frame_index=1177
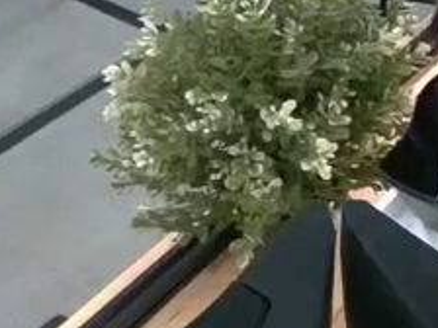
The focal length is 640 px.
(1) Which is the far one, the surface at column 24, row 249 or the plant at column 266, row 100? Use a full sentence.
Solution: Between the plant at column 266, row 100 and the surface at column 24, row 249, the one that lies farther from the camera is the surface at column 24, row 249.
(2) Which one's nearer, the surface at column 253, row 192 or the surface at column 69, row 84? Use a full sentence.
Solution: From the camera's viewpoint, the closer of the surface at column 253, row 192 and the surface at column 69, row 84 is the surface at column 253, row 192.
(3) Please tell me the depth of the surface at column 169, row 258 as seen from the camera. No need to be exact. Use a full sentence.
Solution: Seen from the camera, the surface at column 169, row 258 lies at a depth of 0.5 m.
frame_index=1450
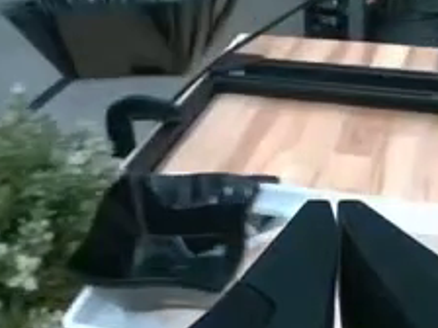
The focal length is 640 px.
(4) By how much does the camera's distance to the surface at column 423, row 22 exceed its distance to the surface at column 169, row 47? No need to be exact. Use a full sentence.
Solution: Measured from the camera, the surface at column 423, row 22 sits behind the surface at column 169, row 47 by 2.2 m.
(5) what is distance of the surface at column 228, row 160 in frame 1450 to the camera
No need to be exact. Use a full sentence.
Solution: The depth of the surface at column 228, row 160 in frame 1450 is 0.7 m.
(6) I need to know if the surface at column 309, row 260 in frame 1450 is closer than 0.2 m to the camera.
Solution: yes
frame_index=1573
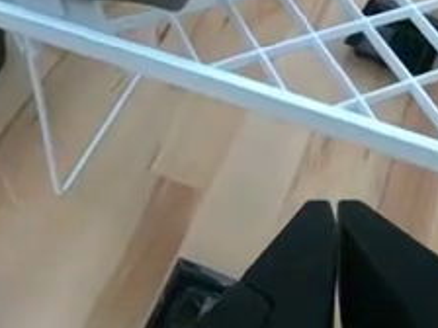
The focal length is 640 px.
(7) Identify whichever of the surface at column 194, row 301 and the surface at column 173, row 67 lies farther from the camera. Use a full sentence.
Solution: Comparing the surface at column 173, row 67 and the surface at column 194, row 301, the more distant object is the surface at column 194, row 301.
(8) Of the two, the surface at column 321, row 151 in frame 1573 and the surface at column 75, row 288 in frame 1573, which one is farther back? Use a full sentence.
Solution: Of the surface at column 321, row 151 in frame 1573 and the surface at column 75, row 288 in frame 1573, the one farther from the camera is the surface at column 321, row 151 in frame 1573.
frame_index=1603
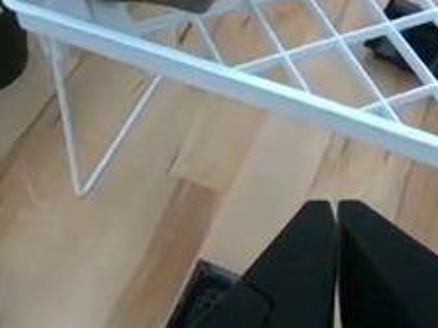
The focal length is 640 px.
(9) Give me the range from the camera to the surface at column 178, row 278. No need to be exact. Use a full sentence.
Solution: The image puts the surface at column 178, row 278 at a depth of 0.4 m.
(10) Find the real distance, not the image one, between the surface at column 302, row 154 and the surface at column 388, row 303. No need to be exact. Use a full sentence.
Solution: distance from the surface at column 302, row 154 to the surface at column 388, row 303 is roughly 0.3 m
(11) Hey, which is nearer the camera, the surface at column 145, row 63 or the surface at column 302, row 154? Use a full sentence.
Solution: Of the surface at column 145, row 63 and the surface at column 302, row 154, the shallower in depth is the surface at column 145, row 63.
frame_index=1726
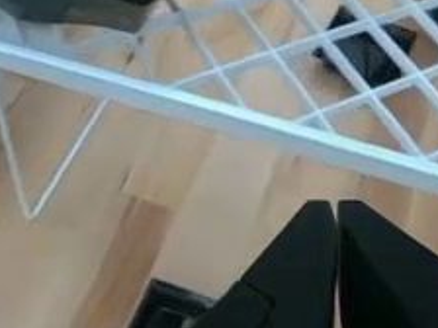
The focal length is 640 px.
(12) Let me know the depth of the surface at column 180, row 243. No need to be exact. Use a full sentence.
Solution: As far as I can tell, the surface at column 180, row 243 is 0.4 m from the camera.
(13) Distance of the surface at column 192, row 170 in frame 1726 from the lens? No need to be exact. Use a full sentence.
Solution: From where the picture was taken, the surface at column 192, row 170 in frame 1726 is about 0.4 m away.
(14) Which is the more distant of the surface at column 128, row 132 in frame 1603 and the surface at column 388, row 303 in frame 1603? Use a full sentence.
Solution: Of the surface at column 128, row 132 in frame 1603 and the surface at column 388, row 303 in frame 1603, the more distant from the viewpoint is the surface at column 128, row 132 in frame 1603.
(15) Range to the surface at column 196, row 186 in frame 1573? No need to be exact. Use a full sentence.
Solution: The surface at column 196, row 186 in frame 1573 lies at roughly 0.4 m from the camera.
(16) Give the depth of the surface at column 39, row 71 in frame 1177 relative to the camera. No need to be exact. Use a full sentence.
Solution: The surface at column 39, row 71 in frame 1177 sits 2.3 m from the camera.
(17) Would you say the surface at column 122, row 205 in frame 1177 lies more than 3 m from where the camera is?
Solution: no
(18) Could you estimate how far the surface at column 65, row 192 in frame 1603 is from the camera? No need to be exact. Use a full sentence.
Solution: The surface at column 65, row 192 in frame 1603 lies at roughly 0.4 m from the camera.
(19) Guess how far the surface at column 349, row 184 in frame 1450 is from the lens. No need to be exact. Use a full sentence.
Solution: The surface at column 349, row 184 in frame 1450 has a depth from the camera of 0.7 m.
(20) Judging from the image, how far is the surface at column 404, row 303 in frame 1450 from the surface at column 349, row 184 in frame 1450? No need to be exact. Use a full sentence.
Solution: The surface at column 349, row 184 in frame 1450 lies at a distance from the surface at column 404, row 303 in frame 1450 of about 0.6 m.
